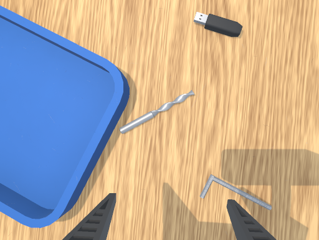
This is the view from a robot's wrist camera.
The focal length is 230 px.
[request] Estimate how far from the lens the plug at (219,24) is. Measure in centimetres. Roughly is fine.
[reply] 22 centimetres
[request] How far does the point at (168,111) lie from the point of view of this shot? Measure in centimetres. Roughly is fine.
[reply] 23 centimetres
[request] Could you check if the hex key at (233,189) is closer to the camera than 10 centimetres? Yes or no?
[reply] no
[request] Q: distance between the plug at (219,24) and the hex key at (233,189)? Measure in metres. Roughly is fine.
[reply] 0.16 metres
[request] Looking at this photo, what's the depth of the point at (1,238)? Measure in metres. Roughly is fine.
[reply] 0.24 metres
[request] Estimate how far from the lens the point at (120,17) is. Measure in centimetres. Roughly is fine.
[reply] 24 centimetres
